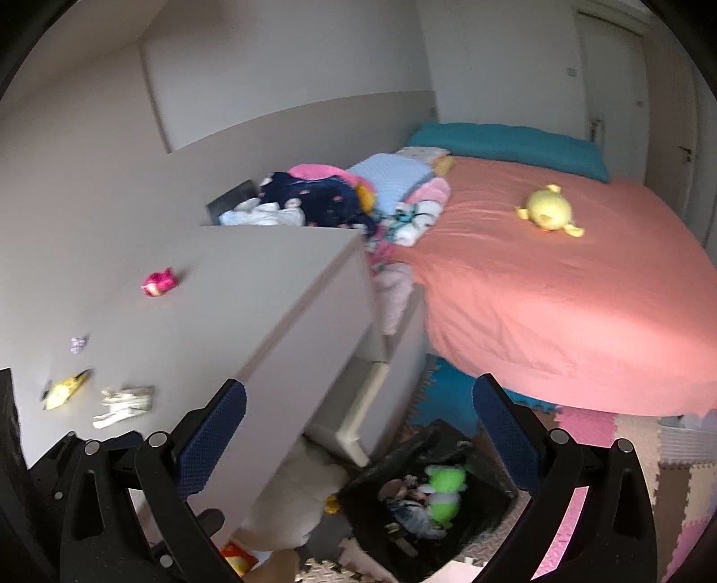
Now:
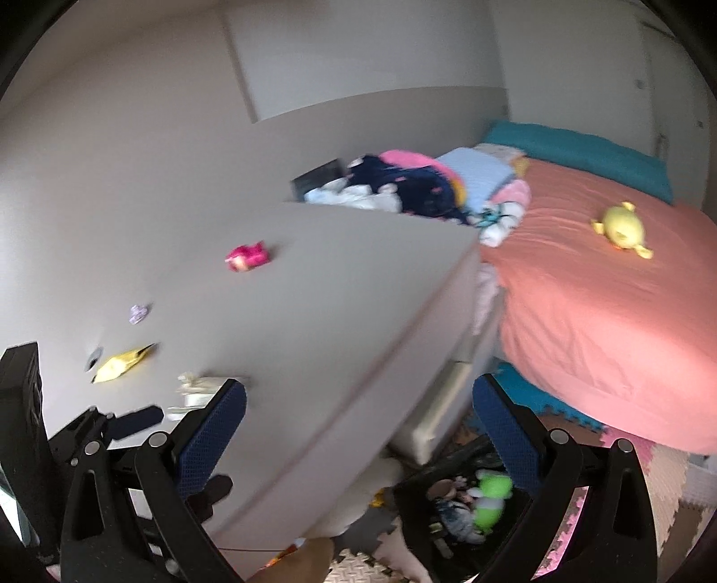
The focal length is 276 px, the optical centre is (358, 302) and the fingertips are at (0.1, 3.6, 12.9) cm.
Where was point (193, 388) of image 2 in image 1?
[112, 398]
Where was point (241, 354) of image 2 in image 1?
[157, 370]
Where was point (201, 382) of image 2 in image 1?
[120, 393]
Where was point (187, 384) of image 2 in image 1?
[108, 396]
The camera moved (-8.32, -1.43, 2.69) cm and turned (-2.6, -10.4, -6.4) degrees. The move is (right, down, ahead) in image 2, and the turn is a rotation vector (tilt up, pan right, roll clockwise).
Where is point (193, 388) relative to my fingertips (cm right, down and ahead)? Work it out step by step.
Same point in image 1: (112, 398)
Lens distortion: too large to triangulate
Depth ≈ 22.7 cm
Right of the camera ≈ -16.2 cm
Down from the camera ≈ 8.4 cm
From the fingertips = (right, down, depth) - fingertips = (-16.2, 8.4, 22.7) - (0.1, 3.6, 12.9) = (-16.3, 4.8, 9.8) cm
Would closing now pinch that exact spot? no
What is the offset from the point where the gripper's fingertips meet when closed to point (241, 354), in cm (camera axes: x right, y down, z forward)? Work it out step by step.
Same point in image 1: (157, 370)
Lens distortion: too large to triangulate
Depth ≈ 28.1 cm
Right of the camera ≈ -12.8 cm
Down from the camera ≈ 5.6 cm
From the fingertips = (right, down, depth) - fingertips = (-12.8, 5.6, 28.1) - (0.1, 3.6, 12.9) = (-12.9, 2.0, 15.2) cm
Would closing now pinch that exact spot? no
